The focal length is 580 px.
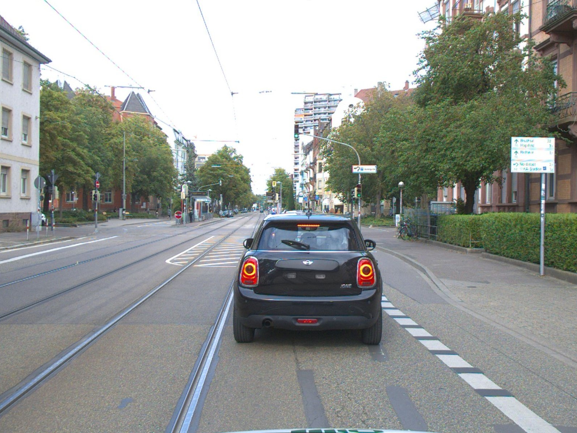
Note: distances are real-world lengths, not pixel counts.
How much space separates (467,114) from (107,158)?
53.2m

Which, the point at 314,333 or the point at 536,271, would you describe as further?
the point at 536,271

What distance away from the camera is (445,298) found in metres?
10.5

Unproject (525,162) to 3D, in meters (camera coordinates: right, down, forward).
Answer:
(5.34, -1.17, 12.97)

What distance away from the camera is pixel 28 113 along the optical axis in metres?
35.1

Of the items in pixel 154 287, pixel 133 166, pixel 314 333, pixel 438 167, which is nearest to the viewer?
pixel 314 333

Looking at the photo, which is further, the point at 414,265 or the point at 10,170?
the point at 10,170

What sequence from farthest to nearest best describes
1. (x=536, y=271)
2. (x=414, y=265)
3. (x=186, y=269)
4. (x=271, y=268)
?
(x=414, y=265)
(x=186, y=269)
(x=536, y=271)
(x=271, y=268)

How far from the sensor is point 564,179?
2317cm

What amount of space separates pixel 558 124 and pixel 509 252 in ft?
27.3

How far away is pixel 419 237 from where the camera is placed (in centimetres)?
2753

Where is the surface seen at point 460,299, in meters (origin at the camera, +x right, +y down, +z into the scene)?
(3.07, 1.41, 10.31)

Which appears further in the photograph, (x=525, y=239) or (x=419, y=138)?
(x=419, y=138)

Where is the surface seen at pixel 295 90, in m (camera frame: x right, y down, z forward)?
(0.47, -7.52, 36.45)

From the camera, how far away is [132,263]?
16.8 metres

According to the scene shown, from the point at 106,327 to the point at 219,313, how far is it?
168cm

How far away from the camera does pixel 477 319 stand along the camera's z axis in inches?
333

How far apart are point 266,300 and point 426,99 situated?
20.0m

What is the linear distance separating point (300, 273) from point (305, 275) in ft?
0.19

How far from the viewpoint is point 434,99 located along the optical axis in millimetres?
23096

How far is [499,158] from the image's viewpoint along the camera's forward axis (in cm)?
1994

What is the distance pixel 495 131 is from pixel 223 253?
33.4 ft

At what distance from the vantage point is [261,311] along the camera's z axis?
625cm
